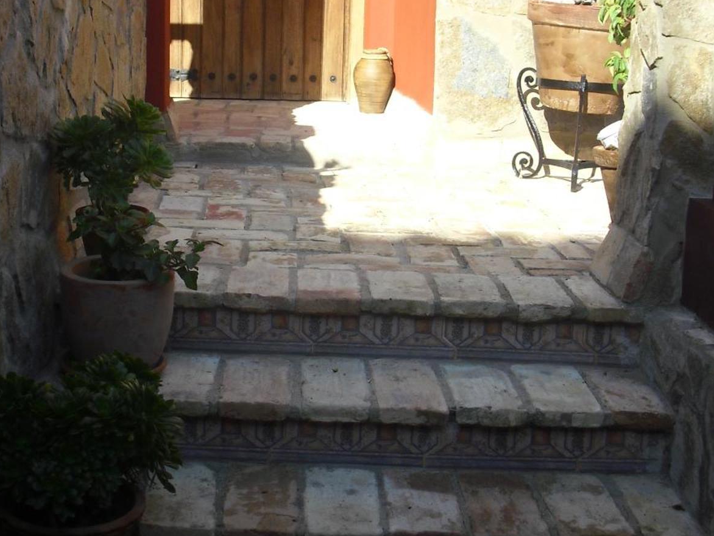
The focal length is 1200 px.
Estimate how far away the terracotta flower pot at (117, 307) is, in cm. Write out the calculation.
Edges: (60, 310), (174, 310)
Actual size ≈ 24.4 cm
Size in pixels = 174 − 60 = 114 px
Distance = focal length × actual size / size in pixels = 1200 × 24.4 / 114 = 256.8 cm
